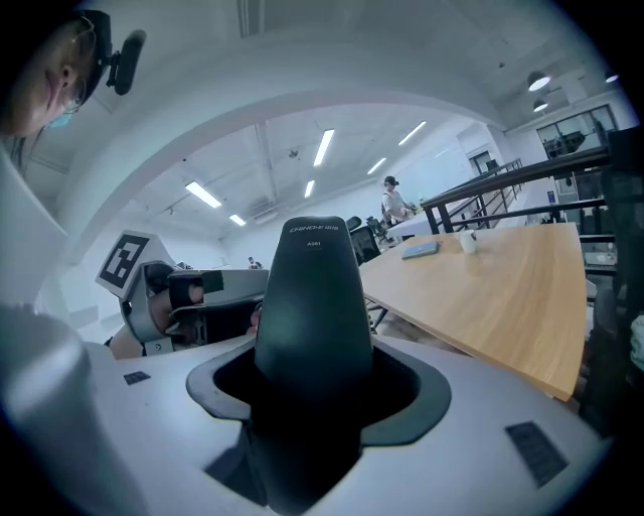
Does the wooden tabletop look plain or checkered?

Plain

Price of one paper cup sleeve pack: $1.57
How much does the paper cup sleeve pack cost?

$1.57

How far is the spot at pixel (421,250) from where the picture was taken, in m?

0.79

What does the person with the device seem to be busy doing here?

Operating a hand-held gripper

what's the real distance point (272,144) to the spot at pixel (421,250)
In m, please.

3.61

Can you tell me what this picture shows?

A fisheye view from a hand-held gripper shows a bright white room with a wooden table, a black railing, ceiling lights and people.

